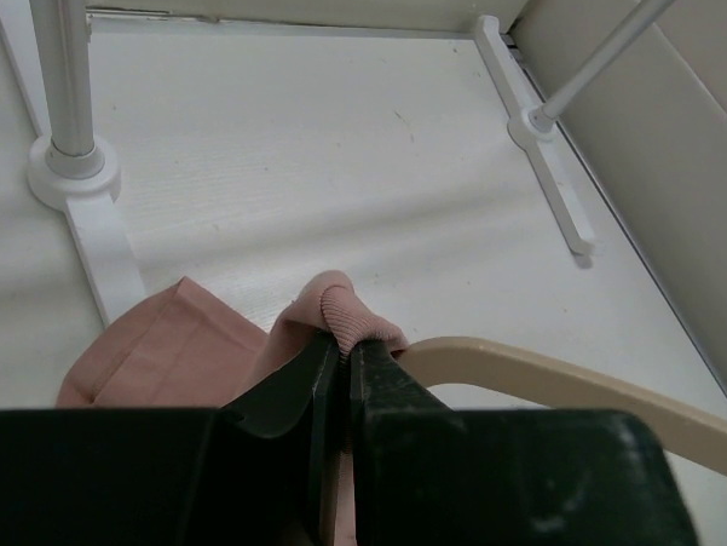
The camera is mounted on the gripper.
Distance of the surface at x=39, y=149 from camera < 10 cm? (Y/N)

N.

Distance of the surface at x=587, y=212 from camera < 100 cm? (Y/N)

Y.

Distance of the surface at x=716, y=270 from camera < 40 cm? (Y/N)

N.

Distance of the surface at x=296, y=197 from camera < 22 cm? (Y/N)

N.

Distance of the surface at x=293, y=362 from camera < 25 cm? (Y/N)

Y.

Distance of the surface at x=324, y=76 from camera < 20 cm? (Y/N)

N.

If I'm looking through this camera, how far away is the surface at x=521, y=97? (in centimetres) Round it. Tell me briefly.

Looks like 62 cm.

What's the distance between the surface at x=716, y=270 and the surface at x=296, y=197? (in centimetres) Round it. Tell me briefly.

About 54 cm.

